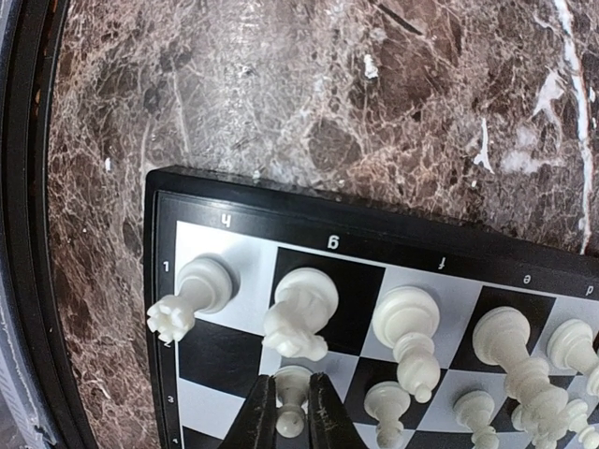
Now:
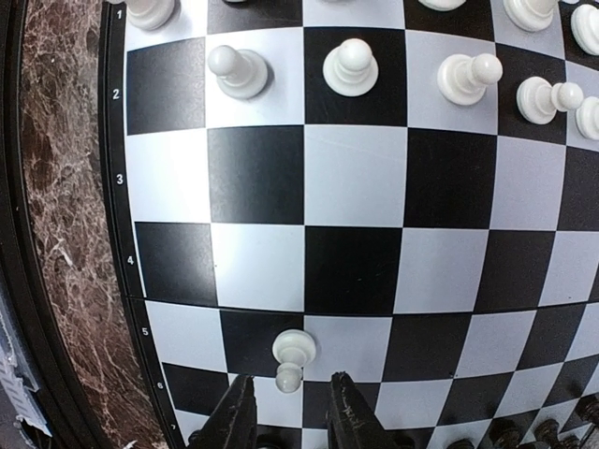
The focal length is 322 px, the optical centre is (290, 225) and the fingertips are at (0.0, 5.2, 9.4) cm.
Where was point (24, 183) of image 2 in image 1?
[60, 322]
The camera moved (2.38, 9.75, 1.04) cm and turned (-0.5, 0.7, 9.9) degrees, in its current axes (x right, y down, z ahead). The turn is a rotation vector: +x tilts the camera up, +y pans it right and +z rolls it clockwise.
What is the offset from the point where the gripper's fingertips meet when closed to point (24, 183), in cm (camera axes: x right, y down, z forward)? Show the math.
Match in image 1: (60, 322)
Lens distortion: too large to triangulate
Depth by eye ≈ 13.1 cm
Right of the camera ≈ -14.4 cm
Down from the camera ≈ -2.2 cm
From the fingertips = (right, down, depth) - fingertips = (-14.4, -2.2, 13.1) - (0.0, 5.2, 9.4) = (-14.4, -7.4, 3.7) cm
Is that point where the fingertips would close? no
